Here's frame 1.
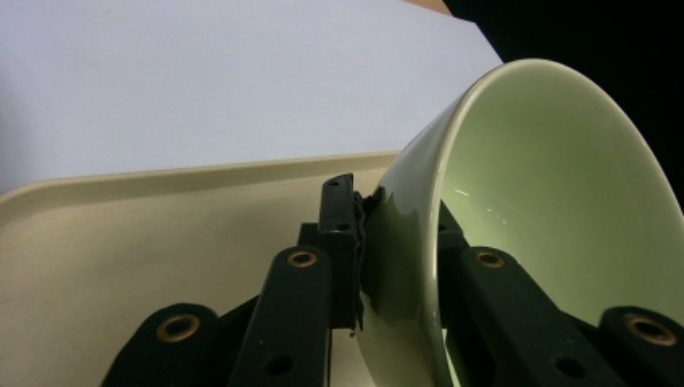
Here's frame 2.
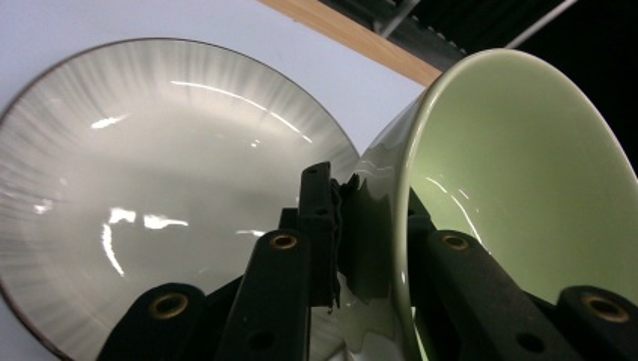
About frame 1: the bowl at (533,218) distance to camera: 7 inches
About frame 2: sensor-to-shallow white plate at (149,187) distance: 6 inches
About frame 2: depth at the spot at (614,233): 6 inches
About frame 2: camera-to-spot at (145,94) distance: 7 inches
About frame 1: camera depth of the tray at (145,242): 6 inches
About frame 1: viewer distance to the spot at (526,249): 7 inches
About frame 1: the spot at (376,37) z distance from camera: 14 inches
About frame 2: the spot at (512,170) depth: 7 inches
